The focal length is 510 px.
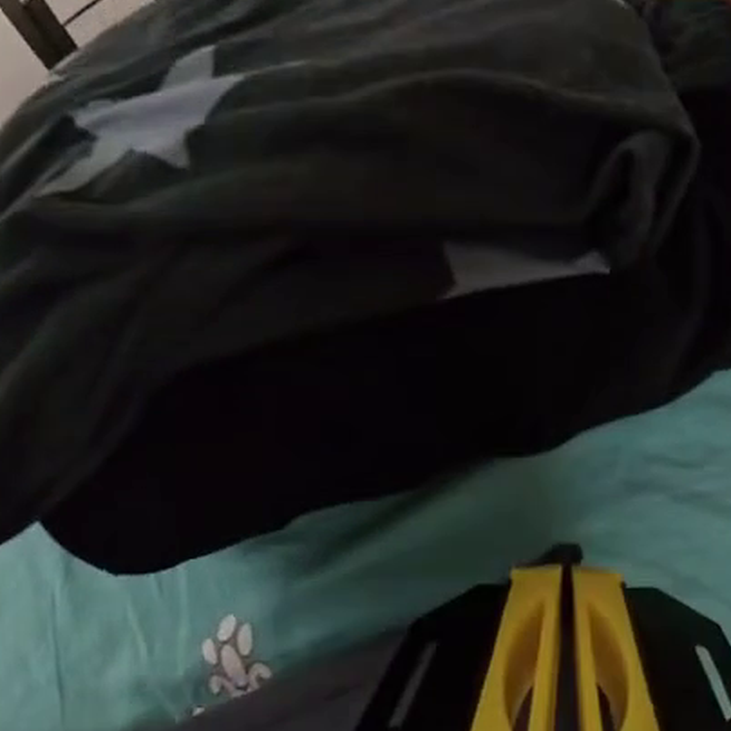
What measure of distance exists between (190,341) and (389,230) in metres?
0.062

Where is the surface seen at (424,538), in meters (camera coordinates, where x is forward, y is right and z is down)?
(0.229, 0.025, 0.079)

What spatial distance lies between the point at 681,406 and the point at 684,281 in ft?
0.277

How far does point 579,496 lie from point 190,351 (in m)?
0.170

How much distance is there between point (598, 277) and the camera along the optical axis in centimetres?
15.8

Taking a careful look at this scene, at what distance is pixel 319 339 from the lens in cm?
16.4

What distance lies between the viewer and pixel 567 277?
15.7cm

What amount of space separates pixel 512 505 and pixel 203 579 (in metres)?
0.173

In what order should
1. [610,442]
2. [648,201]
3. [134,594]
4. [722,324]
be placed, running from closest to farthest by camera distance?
[648,201] → [722,324] → [610,442] → [134,594]

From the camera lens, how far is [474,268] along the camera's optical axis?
0.150 metres

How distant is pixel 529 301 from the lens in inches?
6.46

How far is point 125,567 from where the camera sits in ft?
0.686

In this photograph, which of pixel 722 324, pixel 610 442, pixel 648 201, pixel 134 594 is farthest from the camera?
pixel 134 594

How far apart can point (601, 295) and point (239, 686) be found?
0.800 ft

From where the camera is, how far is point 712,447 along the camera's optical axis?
0.202 metres

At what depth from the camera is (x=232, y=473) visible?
0.634 feet

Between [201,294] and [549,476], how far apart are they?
16.5 centimetres

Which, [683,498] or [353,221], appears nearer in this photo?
[353,221]

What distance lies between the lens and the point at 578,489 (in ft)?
0.704

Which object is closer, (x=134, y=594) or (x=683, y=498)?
(x=683, y=498)

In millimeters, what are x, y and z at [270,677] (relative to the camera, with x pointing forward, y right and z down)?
(225, -57, 145)

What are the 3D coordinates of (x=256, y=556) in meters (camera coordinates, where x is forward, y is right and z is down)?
(0.262, -0.062, 0.094)

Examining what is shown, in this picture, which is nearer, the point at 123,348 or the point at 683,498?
the point at 123,348
